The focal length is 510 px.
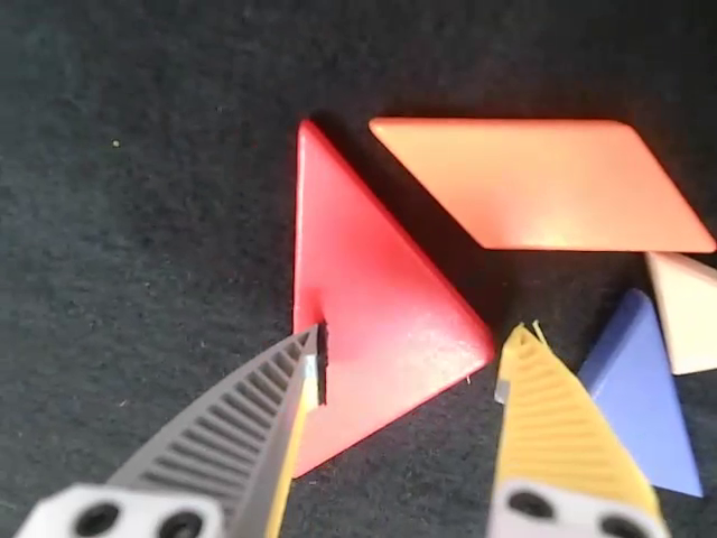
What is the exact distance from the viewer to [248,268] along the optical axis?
13.0cm

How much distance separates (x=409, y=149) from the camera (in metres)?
0.110

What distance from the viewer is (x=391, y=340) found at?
5.19 inches

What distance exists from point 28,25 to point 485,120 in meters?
0.101

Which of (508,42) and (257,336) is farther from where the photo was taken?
(257,336)

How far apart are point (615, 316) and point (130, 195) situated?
0.120m

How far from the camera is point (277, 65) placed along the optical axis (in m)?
0.108

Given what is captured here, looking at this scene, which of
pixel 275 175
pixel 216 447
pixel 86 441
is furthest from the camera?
pixel 86 441

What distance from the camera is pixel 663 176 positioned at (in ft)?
0.343

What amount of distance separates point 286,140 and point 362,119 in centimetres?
1.8

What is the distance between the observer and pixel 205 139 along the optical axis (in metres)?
0.116

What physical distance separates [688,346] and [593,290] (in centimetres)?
2.4

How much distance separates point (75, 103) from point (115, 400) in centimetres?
8.2

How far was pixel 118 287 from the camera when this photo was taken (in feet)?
0.435

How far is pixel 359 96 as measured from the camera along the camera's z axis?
0.359 feet

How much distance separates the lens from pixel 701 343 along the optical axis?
0.117 metres

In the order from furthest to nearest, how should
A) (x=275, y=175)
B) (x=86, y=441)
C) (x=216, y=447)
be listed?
(x=86, y=441) > (x=275, y=175) > (x=216, y=447)

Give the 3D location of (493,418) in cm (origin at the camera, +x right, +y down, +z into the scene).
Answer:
(4.0, 4.2, 13.8)

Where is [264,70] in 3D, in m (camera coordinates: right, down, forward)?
(-0.017, -0.041, 0.109)

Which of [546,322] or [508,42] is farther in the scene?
[546,322]

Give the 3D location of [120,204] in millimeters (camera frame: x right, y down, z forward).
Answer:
(-55, -14, 124)

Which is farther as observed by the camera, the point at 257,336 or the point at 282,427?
the point at 257,336

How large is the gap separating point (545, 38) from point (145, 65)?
0.273 feet
